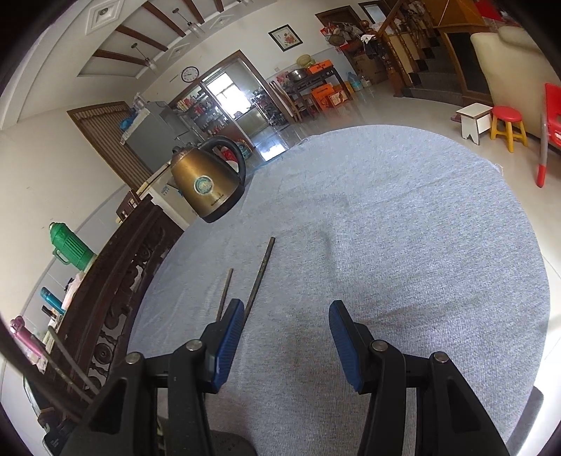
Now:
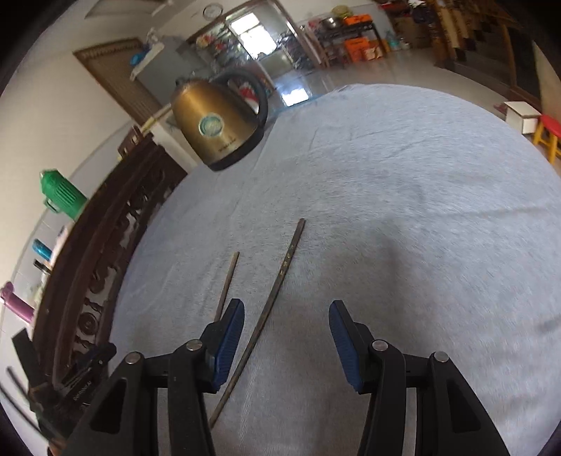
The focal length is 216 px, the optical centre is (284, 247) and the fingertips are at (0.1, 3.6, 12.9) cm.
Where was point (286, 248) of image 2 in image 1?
[263, 256]
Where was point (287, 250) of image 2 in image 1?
[263, 257]
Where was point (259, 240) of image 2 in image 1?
[246, 258]
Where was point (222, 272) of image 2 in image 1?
[221, 285]
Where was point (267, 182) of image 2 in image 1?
[249, 221]
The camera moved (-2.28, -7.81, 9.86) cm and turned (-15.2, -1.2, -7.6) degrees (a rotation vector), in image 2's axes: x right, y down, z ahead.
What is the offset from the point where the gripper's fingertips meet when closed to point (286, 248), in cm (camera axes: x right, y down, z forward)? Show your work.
In image 1: (263, 256)
Lens distortion: small
Corrected for the turn = (263, 256) rotated by (15.2, 1.2, 7.6) degrees = (270, 195)
Shift in y = 195 - 248 = -53 px
Pixels from centre = 195 - 247 = -52 px
Depth = (focal length * move down - pixels from centre * move ahead) / shift = (216 * (-7.81) - (-52) * 9.86) / (-53) = (-1686.96 - (-512.72)) / (-53) = -1174.24 / (-53) = 22.2 cm
Right of the camera = (x - centre x) * depth / focal length = (286 - 284) * 22.2 / 216 = 0.2 cm
Down from the camera = (y - centre y) * depth / focal length = (248 - 247) * 22.2 / 216 = 0.1 cm
From the fingertips = (right, down, depth) - fingertips = (0.2, 0.1, 22.2) - (0.1, 3.6, 12.9) = (0.1, -3.5, 9.3) cm
If I closed now, would that point be between the fingertips? no
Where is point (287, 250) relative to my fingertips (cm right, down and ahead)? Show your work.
In image 1: (263, 257)
Lens distortion: small
Corrected for the turn = (263, 257) rotated by (15.2, 1.2, 7.6) degrees = (270, 196)
Shift in y = 196 - 250 = -54 px
Pixels from centre = 196 - 247 = -51 px
Depth = (focal length * move down - pixels from centre * move ahead) / shift = (216 * (-7.81) - (-51) * 9.86) / (-54) = (-1686.96 - (-502.86)) / (-54) = -1184.1 / (-54) = 21.9 cm
Right of the camera = (x - centre x) * depth / focal length = (287 - 284) * 21.9 / 216 = 0.3 cm
Down from the camera = (y - centre y) * depth / focal length = (250 - 247) * 21.9 / 216 = 0.3 cm
From the fingertips = (right, down, depth) - fingertips = (0.3, 0.3, 21.9) - (0.1, 3.6, 12.9) = (0.2, -3.3, 9.0) cm
If I closed now, would that point be between the fingertips? no
